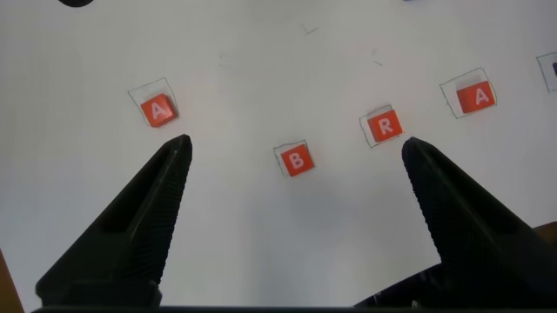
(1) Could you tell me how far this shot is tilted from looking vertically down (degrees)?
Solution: 2
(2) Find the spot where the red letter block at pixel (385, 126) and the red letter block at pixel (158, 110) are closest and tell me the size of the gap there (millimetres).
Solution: 228
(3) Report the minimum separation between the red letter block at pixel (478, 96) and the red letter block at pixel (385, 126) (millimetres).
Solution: 81
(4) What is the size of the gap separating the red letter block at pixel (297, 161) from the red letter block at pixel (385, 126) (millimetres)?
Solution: 80
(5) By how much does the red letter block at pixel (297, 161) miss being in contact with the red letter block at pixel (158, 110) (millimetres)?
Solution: 131
